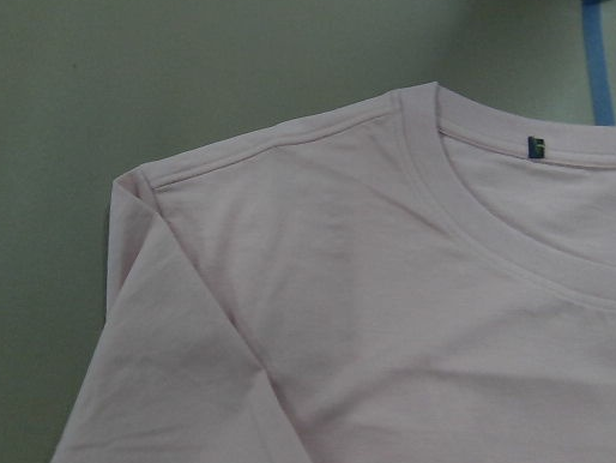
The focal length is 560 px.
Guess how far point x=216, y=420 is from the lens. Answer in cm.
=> Looks like 22.9 cm.
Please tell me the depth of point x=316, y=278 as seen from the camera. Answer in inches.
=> It's about 9.9 in away.
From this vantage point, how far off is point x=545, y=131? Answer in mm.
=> About 279 mm from the camera.
